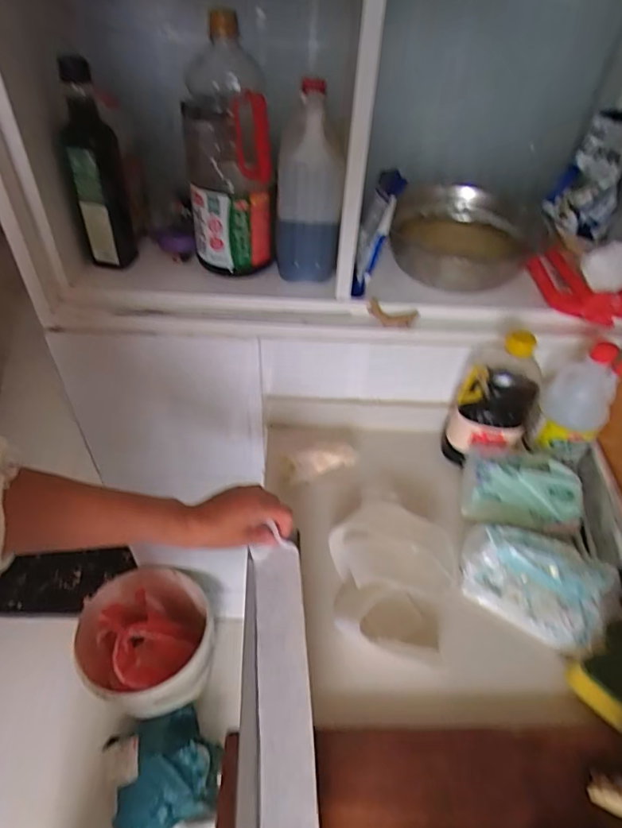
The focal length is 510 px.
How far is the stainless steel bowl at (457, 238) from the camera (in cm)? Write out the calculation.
Opposite edges: (389, 238), (545, 238)
Real size ~ 23.1 cm
Size in pixels = 545 - 389 = 156 px
Depth = focal length * real size / size in pixels = 510 * 23.1 / 156 = 75.5 cm
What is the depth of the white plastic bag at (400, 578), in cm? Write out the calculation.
Opposite edges: (394, 500), (395, 653)
Real size ~ 18.1 cm
Size in pixels = sqrt((395 - 394)**2 + (653 - 500)**2) = 153 px
Depth = focal length * real size / size in pixels = 510 * 18.1 / 153 = 60.3 cm
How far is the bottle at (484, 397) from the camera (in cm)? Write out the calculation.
Opposite edges: (512, 329), (462, 465)
Real size ~ 20.2 cm
Size in pixels = sqrt((512 - 462)**2 + (465 - 329)**2) = 145 px
Depth = focal length * real size / size in pixels = 510 * 20.2 / 145 = 71.0 cm
